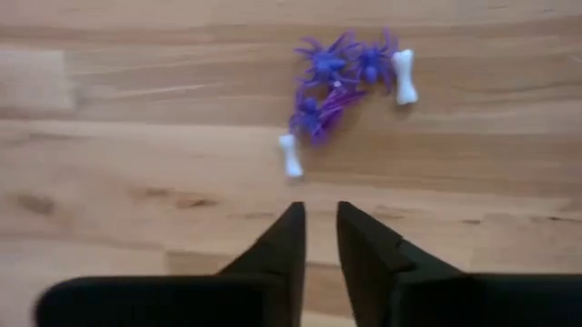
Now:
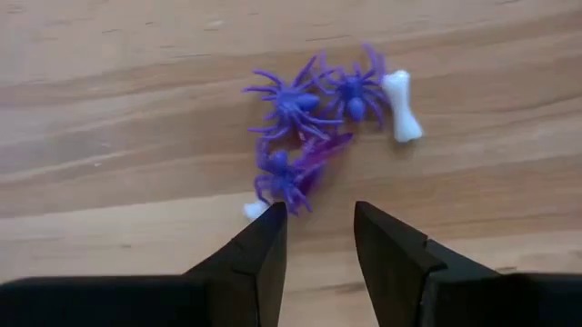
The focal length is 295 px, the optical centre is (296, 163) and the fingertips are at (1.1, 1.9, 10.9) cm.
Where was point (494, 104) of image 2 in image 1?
[477, 84]
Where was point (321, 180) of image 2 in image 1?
[337, 123]
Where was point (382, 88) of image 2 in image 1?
[392, 61]
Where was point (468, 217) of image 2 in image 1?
[446, 173]
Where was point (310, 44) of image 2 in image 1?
[346, 23]
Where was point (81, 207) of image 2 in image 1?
[165, 123]
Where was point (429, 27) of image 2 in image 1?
[434, 20]
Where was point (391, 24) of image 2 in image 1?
[405, 15]
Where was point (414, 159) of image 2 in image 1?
[410, 119]
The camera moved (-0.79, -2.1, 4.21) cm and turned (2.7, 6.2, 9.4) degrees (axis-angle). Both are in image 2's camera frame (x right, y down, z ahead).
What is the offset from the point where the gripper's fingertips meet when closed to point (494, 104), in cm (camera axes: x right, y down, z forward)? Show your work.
Match in image 1: (477, 84)
Lens distortion: small
Corrected for the turn = (477, 84) rotated by (-2.7, -6.2, -9.4) degrees = (421, 79)
Shift in x = 421 − 494 = -73 px
Pixels from centre = 421 − 296 = 125 px
Depth = (focal length × move right − pixels from centre × move ahead) / shift = (295 × (-0.79) − 125 × 4.21) / (-73) = (-233.05 − 526.25) / (-73) = -759.3 / (-73) = 10.4 cm
Right of the camera = (x − centre x) × depth / focal length = (494 − 296) × 10.4 / 295 = 7.0 cm
Down from the camera = (y − centre y) × depth / focal length = (104 − 163) × 10.4 / 295 = -2.1 cm
From the fingertips = (right, down, depth) − fingertips = (7.0, -2.1, 10.4) − (1.1, 1.9, 10.9) = (5.9, -4.0, -0.5) cm
Would the fingertips close on that exact spot? no
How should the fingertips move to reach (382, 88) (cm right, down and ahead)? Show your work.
Match in image 1: (392, 61)
Lens distortion: small
Corrected for the turn = (392, 61) rotated by (-2.7, -6.2, -9.4) degrees = (341, 68)
Shift in x = 341 − 382 = -41 px
Pixels from centre = 341 − 296 = 45 px
Depth = (focal length × move right − pixels from centre × move ahead) / shift = (295 × (-0.79) − 45 × 4.21) / (-41) = (-233.05 − 189.45) / (-41) = -422.5 / (-41) = 10.3 cm
Right of the camera = (x − centre x) × depth / focal length = (382 − 296) × 10.3 / 295 = 3.0 cm
Down from the camera = (y − centre y) × depth / focal length = (88 − 163) × 10.3 / 295 = -2.6 cm
From the fingertips = (right, down, depth) − fingertips = (3.0, -2.6, 10.3) − (1.1, 1.9, 10.9) = (1.9, -4.5, -0.6) cm
Would the fingertips close on that exact spot? no
